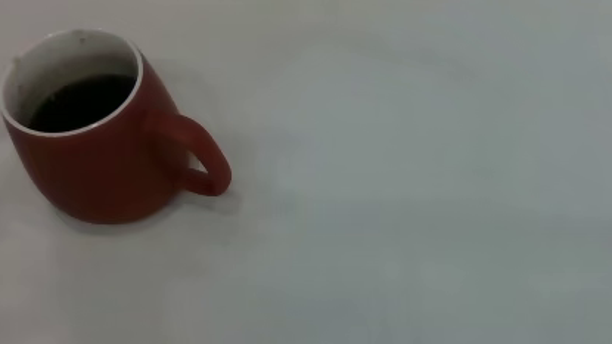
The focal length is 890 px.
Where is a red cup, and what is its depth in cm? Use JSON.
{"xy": [98, 143], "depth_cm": 49.5}
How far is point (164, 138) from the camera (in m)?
0.52
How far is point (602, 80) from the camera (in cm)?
61.5
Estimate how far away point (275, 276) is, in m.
0.54
